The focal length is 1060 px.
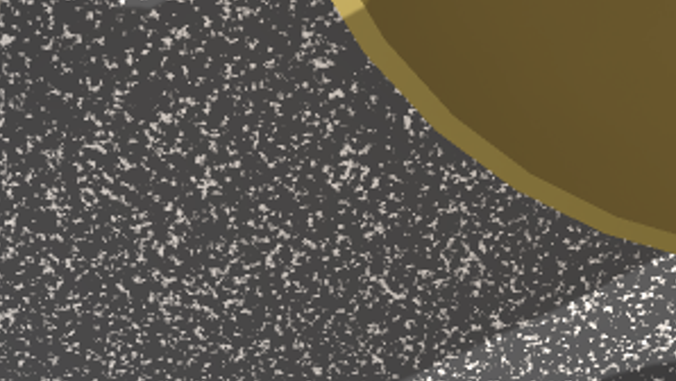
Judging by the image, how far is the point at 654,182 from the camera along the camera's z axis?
0.151 meters

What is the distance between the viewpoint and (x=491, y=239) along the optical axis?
19.4cm

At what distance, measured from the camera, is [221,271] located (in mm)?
195

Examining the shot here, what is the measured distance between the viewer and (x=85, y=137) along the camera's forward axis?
17.7cm

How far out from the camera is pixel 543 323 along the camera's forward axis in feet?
0.676

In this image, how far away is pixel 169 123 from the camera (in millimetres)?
177
